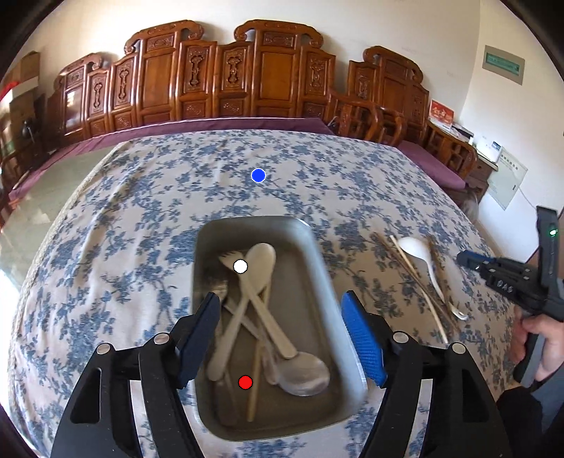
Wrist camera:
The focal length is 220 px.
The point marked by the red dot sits 161 mm from the camera.
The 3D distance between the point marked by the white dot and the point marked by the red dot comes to 120 mm.
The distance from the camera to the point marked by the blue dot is 406 mm.
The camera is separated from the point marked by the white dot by 229 mm.
